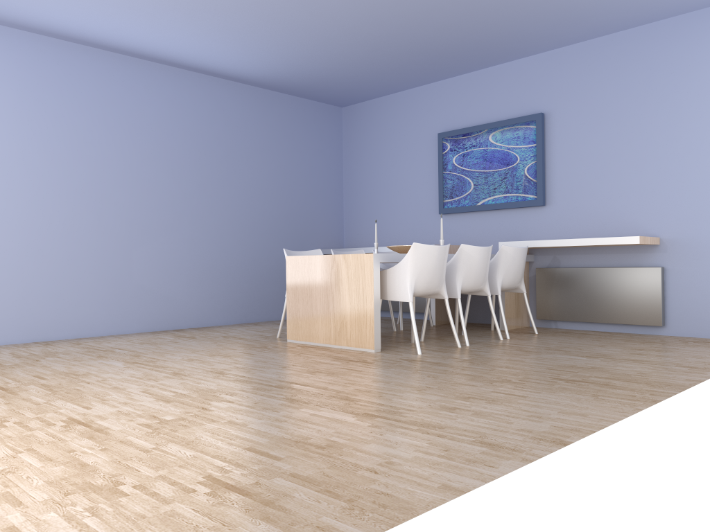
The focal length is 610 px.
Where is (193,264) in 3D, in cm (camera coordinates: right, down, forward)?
(-169, -1, 645)

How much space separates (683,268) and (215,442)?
4425 millimetres

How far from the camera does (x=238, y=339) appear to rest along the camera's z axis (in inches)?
210

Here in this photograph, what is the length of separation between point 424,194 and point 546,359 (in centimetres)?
341

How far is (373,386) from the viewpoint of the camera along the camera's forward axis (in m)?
3.19

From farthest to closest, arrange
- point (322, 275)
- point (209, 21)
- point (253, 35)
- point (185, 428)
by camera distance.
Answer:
point (253, 35) → point (209, 21) → point (322, 275) → point (185, 428)

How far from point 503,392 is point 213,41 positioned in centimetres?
424

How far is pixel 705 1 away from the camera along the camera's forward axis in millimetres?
4878

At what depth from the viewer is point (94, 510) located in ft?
5.25

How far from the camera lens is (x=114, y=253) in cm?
585

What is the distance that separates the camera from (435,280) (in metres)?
4.56

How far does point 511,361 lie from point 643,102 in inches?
114

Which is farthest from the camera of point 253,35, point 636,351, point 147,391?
point 253,35

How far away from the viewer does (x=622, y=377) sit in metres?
3.37

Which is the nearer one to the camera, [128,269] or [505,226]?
[128,269]

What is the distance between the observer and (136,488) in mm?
1759

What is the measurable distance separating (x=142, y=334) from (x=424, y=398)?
382 cm

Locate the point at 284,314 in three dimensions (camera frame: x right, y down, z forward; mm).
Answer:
(-620, 425, 5417)

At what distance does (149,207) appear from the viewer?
20.0ft

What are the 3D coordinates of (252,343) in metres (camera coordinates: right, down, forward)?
(-0.84, 0.64, 5.04)

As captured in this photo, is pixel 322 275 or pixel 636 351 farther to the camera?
pixel 322 275

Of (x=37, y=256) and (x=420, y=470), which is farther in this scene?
(x=37, y=256)

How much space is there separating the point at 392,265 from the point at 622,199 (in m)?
2.31
